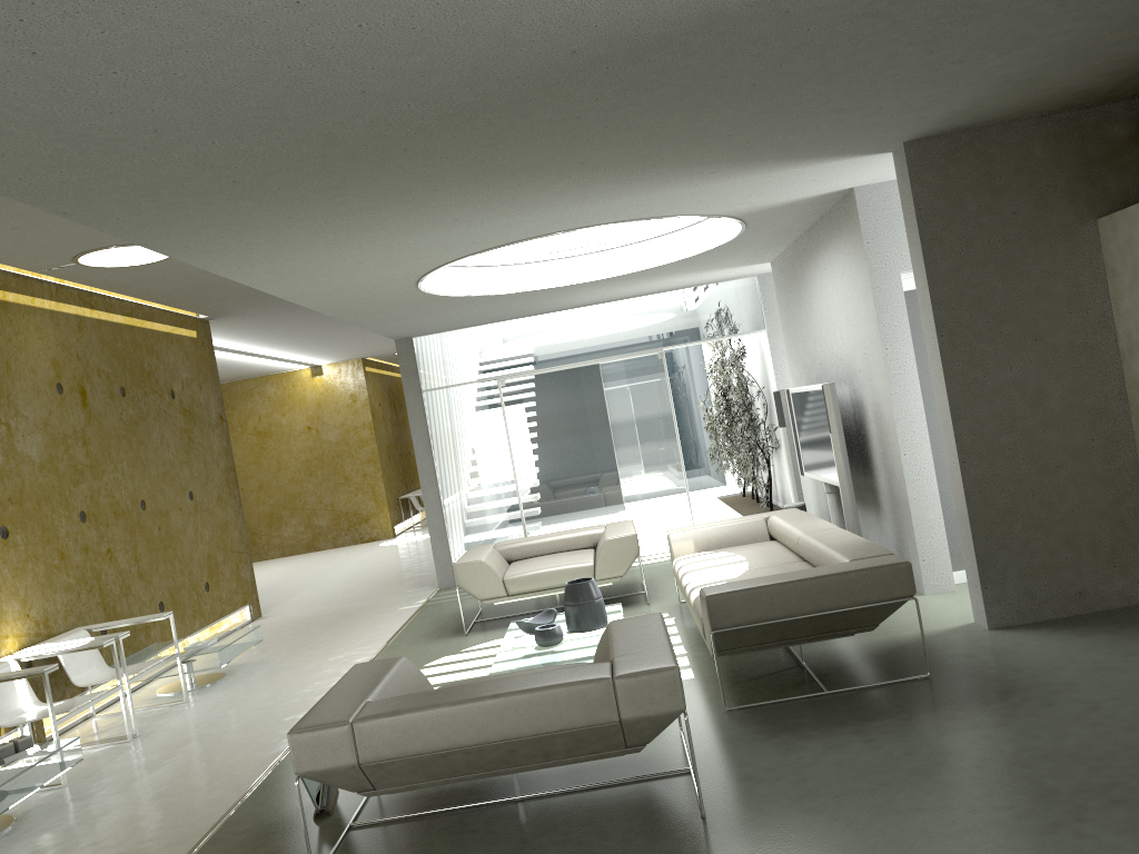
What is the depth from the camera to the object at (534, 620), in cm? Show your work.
Opposite edges: (518, 626), (557, 611)
Physical size across the view ≈ 26.8 cm
Apparent size = √((557 - 518)² + (626 - 611)²) = 42 px
Focal length ≈ 990 px
Distance from the camera = focal length · physical size / apparent size = 990 · 26.8 / 42 = 631.7 cm
